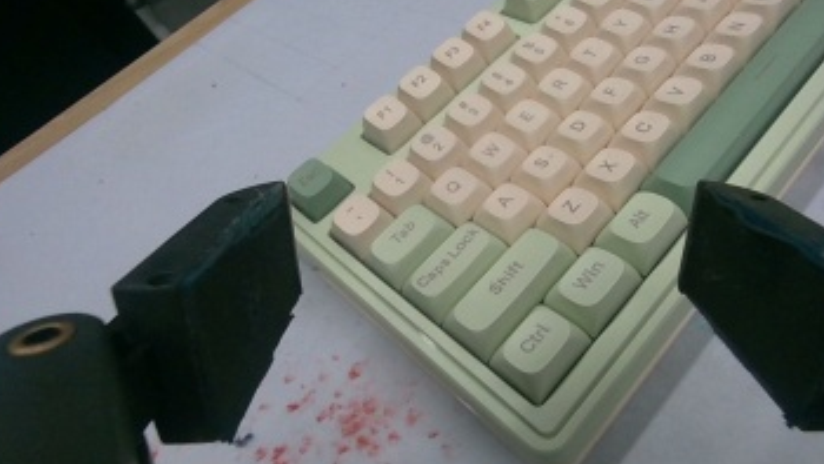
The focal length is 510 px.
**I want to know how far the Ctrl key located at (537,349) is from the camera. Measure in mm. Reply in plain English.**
In camera coordinates, the Ctrl key located at (537,349) has a depth of 132 mm.

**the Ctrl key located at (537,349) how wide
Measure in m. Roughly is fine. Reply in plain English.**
The span of the Ctrl key located at (537,349) from edge to edge is 0.02 m.

